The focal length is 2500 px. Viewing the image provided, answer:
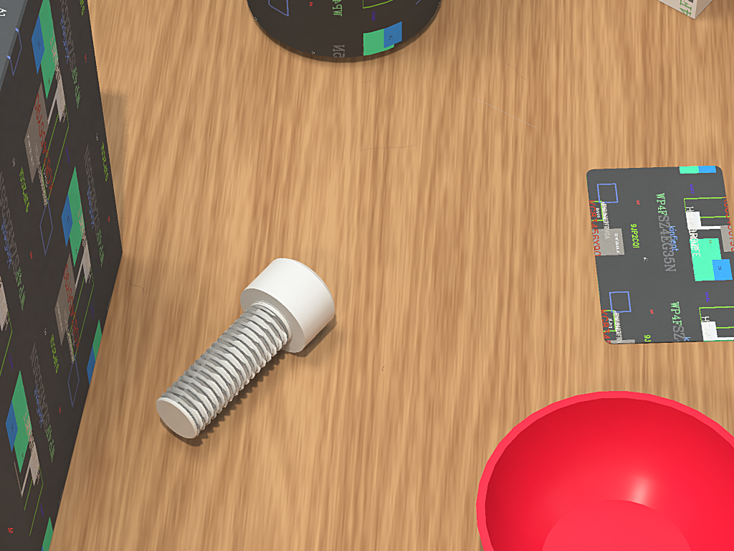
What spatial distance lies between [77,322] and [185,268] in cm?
7.8

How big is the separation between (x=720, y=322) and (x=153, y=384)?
8.46 inches

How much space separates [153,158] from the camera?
3.273ft

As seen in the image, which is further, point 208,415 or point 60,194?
point 208,415

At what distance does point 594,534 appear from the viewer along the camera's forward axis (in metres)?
0.882

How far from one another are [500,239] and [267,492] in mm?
146

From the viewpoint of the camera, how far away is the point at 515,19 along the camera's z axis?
1.043 metres

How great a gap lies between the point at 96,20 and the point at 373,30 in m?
0.120

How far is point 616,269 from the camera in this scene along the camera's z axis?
3.148 ft

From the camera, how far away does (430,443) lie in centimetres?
91.2

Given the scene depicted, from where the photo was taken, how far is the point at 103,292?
937mm

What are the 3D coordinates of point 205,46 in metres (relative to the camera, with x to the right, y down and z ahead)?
(-0.067, -0.095, 1.035)

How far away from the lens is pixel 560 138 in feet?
3.288

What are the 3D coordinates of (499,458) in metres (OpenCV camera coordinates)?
(0.046, 0.063, 0.863)

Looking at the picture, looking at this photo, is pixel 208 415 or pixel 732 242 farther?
pixel 732 242

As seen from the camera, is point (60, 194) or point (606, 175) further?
point (606, 175)

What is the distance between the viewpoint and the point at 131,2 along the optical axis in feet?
3.449
